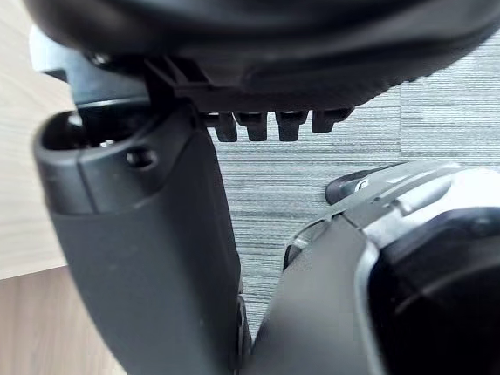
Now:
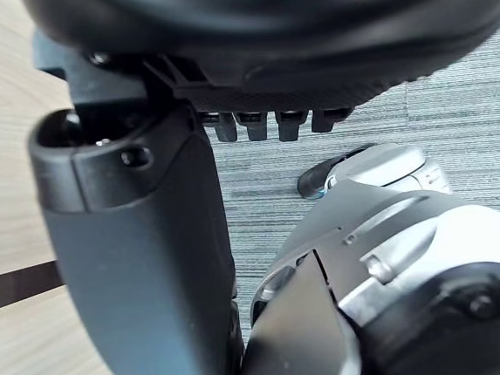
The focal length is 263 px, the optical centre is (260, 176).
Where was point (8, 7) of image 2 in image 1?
[13, 6]
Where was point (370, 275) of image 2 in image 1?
moved
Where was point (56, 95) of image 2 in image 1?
[55, 97]
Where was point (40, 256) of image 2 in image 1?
[27, 263]
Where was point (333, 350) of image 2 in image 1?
out of view
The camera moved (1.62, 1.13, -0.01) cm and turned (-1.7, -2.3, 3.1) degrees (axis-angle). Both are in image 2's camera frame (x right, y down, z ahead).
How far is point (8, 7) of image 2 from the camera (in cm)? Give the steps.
Same point in image 1: (13, 6)
Lens distortion: too large to triangulate
Depth ~ 33.4 cm
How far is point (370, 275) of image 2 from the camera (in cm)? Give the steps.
Same point in image 1: it moved, so can't triangulate
Depth ~ 7.4 cm
